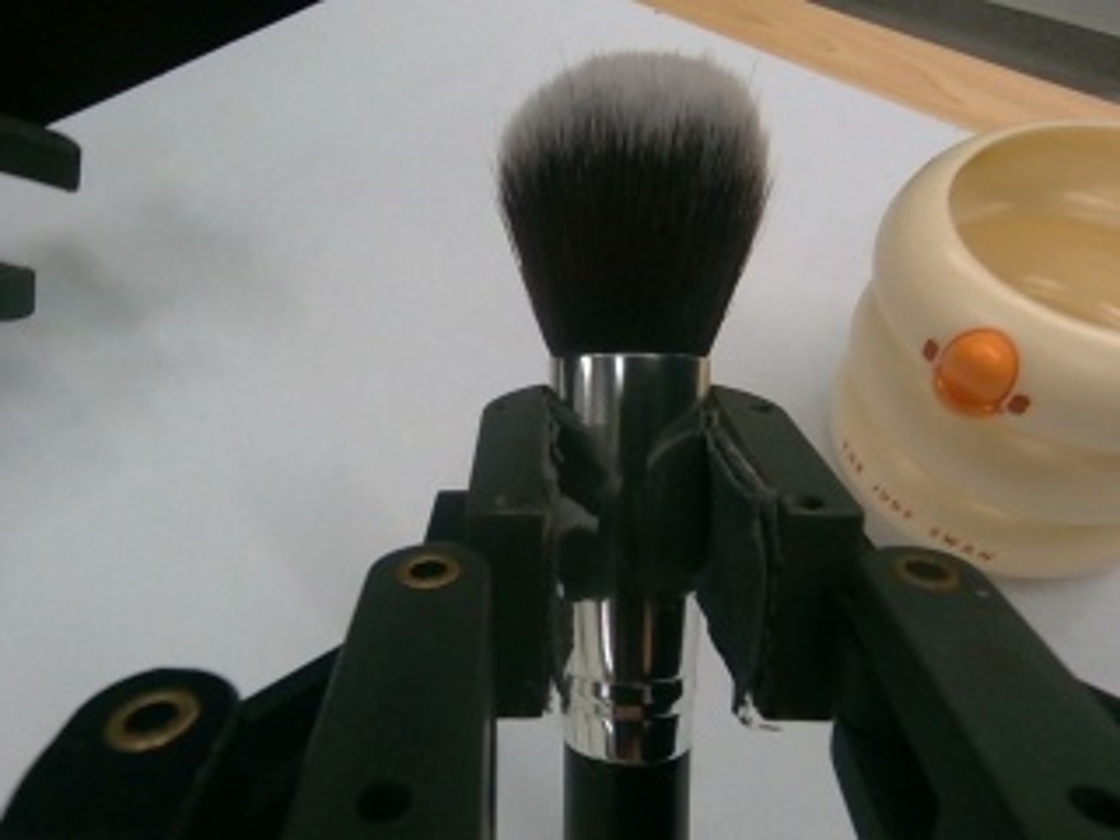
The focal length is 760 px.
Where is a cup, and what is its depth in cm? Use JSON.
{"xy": [1069, 379], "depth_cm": 16.3}
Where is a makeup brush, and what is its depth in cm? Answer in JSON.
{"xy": [635, 145], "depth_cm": 8.8}
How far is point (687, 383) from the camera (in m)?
0.095
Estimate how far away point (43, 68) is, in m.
0.799
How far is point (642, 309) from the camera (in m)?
0.092
